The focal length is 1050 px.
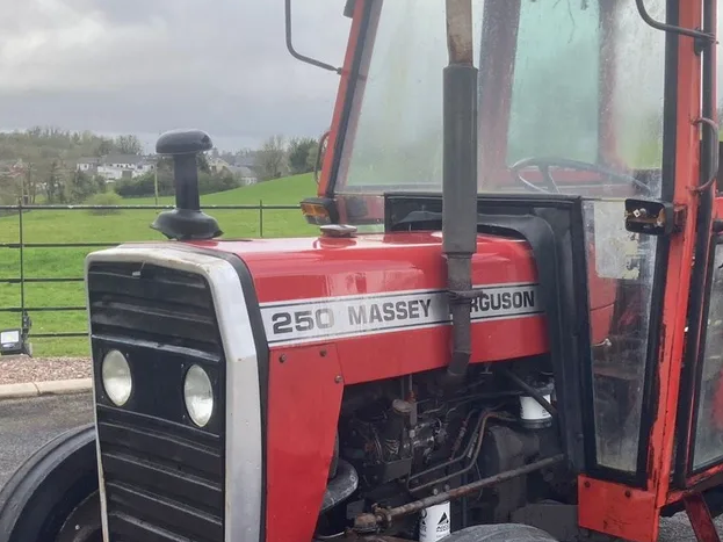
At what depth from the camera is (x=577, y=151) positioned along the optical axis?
9.71 ft

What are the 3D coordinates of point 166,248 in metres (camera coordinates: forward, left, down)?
(2.52, 0.45, -0.05)

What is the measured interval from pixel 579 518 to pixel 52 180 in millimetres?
11613

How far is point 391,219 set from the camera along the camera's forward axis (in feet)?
10.8

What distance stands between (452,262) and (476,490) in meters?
0.70

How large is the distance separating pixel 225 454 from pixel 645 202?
123 cm

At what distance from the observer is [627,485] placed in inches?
115

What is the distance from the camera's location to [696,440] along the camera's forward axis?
2957 millimetres

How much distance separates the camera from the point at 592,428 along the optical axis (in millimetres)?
2935

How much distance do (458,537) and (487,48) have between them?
1660 mm

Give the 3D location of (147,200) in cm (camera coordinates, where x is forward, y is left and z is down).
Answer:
(1239, 239, -78)

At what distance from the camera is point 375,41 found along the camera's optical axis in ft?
11.5

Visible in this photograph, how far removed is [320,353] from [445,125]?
59 cm

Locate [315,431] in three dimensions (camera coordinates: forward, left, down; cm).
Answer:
(244, 11, 37)

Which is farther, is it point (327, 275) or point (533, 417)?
point (533, 417)

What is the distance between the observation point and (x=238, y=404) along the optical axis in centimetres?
231

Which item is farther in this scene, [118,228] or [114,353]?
[118,228]

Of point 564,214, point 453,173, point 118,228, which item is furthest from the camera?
point 118,228

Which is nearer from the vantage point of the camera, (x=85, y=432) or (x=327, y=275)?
(x=327, y=275)

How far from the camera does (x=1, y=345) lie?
791 centimetres

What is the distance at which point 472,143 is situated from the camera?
2412 millimetres

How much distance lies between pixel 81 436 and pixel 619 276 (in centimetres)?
162

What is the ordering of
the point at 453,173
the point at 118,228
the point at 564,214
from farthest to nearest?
1. the point at 118,228
2. the point at 564,214
3. the point at 453,173
